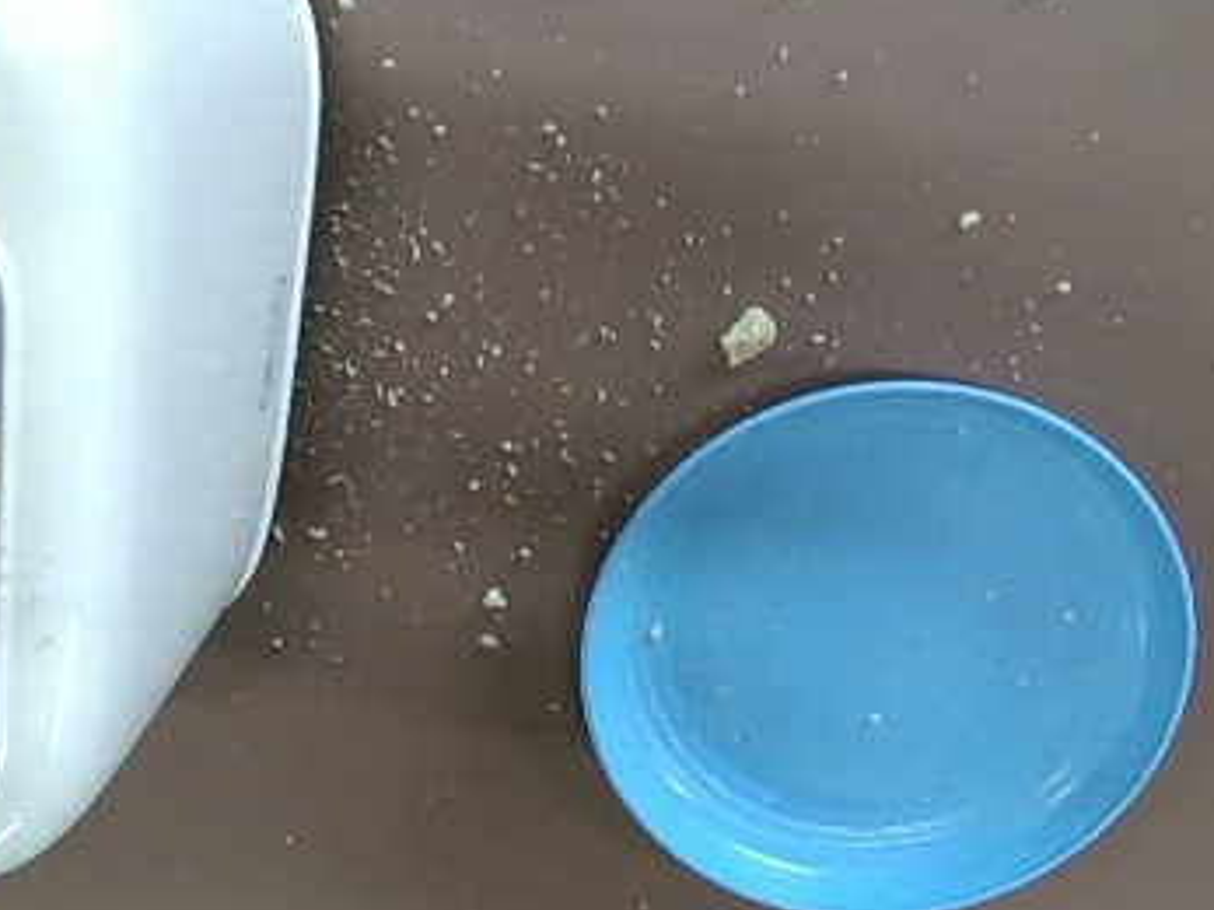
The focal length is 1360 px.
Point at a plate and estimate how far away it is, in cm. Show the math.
Location: (890, 635)
Opposite edges: (582, 651), (1194, 651)
Apparent size = 1194 - 582 = 612 px
Actual size ≈ 19.8 cm
Depth = focal length × actual size / apparent size = 1360 × 19.8 / 612 = 44.0 cm
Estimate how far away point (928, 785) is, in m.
0.474
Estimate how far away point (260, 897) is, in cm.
50.1
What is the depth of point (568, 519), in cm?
44.3
